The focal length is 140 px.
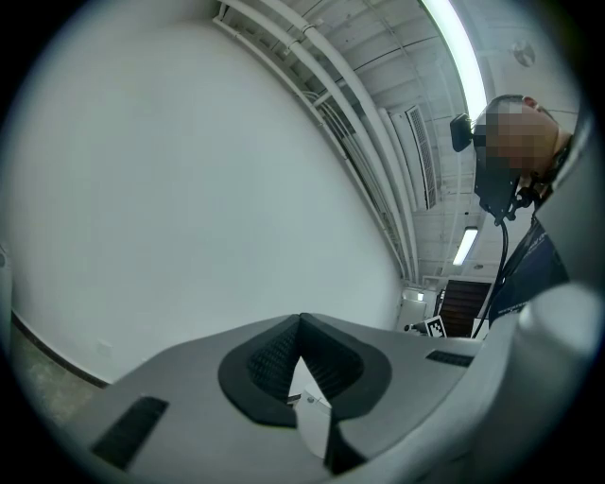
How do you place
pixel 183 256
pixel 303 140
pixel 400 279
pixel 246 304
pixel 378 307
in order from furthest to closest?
1. pixel 400 279
2. pixel 378 307
3. pixel 303 140
4. pixel 246 304
5. pixel 183 256

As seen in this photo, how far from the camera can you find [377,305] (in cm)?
290.1

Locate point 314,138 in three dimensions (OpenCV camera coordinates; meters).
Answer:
(0.121, -1.187, 1.424)

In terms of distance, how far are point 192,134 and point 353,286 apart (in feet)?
7.993

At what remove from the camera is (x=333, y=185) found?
1.653 metres

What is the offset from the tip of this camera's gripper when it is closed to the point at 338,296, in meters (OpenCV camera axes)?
(0.452, 0.662, 1.655)

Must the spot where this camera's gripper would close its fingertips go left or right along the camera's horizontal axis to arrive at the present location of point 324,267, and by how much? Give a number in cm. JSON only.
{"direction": "right", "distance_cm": 22.5}

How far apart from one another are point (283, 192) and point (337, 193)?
2.689 feet

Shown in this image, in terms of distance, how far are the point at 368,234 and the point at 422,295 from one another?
5461mm

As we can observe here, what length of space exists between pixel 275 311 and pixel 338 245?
106.4cm

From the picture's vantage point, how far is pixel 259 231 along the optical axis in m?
1.033

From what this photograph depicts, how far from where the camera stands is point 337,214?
170.4 cm

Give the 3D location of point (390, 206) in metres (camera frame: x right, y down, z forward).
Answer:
(1.378, -0.558, 2.017)

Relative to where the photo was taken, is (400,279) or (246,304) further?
(400,279)

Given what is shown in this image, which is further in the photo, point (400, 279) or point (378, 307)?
point (400, 279)

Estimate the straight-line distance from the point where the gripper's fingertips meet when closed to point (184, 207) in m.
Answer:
0.948

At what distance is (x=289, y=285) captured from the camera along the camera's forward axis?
122.9 cm

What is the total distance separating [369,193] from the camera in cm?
218.0

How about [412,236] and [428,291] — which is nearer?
[412,236]

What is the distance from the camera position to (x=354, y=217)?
78.63 inches

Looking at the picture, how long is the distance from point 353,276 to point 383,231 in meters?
1.325

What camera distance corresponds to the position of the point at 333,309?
1.689m

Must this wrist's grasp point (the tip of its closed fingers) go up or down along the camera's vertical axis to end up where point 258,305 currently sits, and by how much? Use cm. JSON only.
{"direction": "down", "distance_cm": 44.2}

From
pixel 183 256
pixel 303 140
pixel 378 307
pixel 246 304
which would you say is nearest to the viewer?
pixel 183 256

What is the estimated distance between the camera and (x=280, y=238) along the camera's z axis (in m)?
1.157

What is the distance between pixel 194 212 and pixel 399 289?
5.983 meters

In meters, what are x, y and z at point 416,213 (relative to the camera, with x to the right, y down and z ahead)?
(2.292, -0.583, 2.432)
